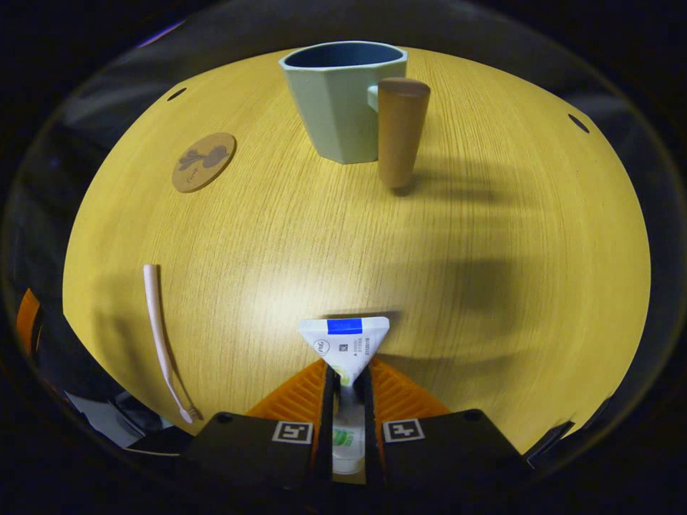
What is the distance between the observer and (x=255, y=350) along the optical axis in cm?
15.1

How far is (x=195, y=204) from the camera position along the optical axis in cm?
18.2

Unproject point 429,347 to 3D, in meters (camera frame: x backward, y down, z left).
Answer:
(-0.141, 0.071, -0.059)

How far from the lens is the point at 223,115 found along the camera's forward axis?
0.209 meters

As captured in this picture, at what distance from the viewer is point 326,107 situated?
11.1 cm

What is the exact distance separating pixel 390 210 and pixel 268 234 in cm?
9.3

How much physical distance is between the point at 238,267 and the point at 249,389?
113 mm

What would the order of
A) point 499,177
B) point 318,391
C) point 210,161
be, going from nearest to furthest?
point 318,391 → point 499,177 → point 210,161

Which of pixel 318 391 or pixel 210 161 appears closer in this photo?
pixel 318 391

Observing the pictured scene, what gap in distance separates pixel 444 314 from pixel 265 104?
12.08 inches

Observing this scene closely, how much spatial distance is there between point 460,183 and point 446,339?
0.139 meters

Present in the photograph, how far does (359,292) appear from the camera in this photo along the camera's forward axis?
0.153 meters

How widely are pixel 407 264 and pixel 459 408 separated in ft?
0.460

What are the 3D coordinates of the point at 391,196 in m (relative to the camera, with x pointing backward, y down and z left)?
(-0.166, -0.053, -0.036)

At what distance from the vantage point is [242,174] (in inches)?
7.22

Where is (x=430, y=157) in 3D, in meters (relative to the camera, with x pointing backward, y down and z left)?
(-0.172, -0.099, -0.075)

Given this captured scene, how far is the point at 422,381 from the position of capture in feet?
0.444

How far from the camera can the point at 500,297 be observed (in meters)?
0.142

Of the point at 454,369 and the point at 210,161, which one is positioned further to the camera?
the point at 210,161

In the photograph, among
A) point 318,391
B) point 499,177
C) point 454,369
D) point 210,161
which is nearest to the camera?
point 318,391

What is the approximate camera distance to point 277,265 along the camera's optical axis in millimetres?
162

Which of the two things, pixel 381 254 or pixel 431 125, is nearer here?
pixel 381 254

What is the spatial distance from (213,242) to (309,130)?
0.128 meters
